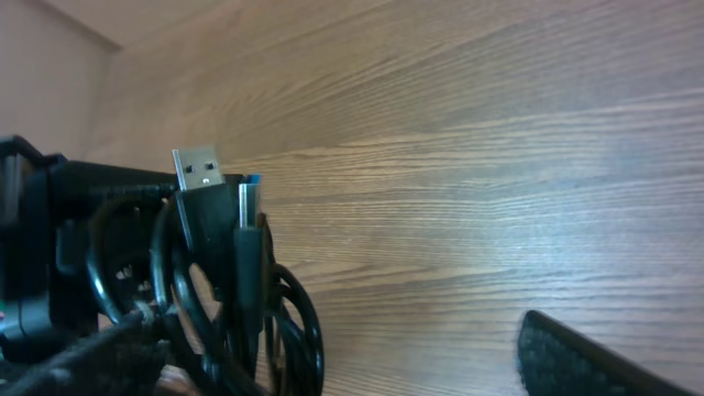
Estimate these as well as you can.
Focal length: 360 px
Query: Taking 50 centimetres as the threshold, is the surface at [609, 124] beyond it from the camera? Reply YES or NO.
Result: NO.
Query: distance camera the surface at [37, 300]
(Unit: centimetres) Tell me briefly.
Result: The distance between the lens and the surface at [37, 300] is 12.6 centimetres.
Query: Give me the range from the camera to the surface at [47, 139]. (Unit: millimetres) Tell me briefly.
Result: The depth of the surface at [47, 139] is 849 millimetres.
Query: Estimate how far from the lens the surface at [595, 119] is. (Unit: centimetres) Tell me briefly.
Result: In camera coordinates, the surface at [595, 119] has a depth of 35.2 centimetres.
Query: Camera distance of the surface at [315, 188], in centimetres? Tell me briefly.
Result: The surface at [315, 188] has a depth from the camera of 50.5 centimetres.
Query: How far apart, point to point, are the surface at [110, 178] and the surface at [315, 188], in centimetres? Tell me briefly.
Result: Straight-line distance, the surface at [110, 178] to the surface at [315, 188]: 35.3 centimetres.
